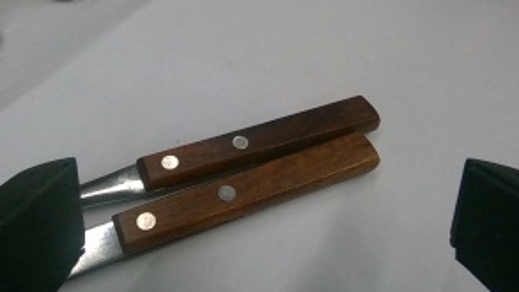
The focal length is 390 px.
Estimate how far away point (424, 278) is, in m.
0.13
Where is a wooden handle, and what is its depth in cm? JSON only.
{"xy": [154, 223], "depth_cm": 12.2}
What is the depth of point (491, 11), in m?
0.24
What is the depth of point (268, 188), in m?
0.13
